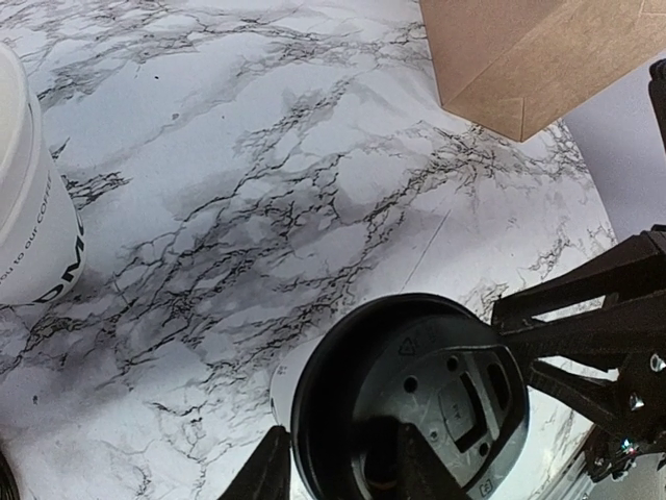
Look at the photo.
Q1. Need the camera-distance difference: point column 509, row 197 minus point column 604, row 46. Answer in inches. Roughly is fine. Say it as you would aloud.
A1. Five inches.

Q2. Range to point column 211, row 378 (inches)? Roughly is fine. Say it as you would aloud.
A2. Seven inches.

Q3. Quick one: point column 181, row 338 nearer the lens than point column 417, row 19? Reply YES or NO.
A3. YES.

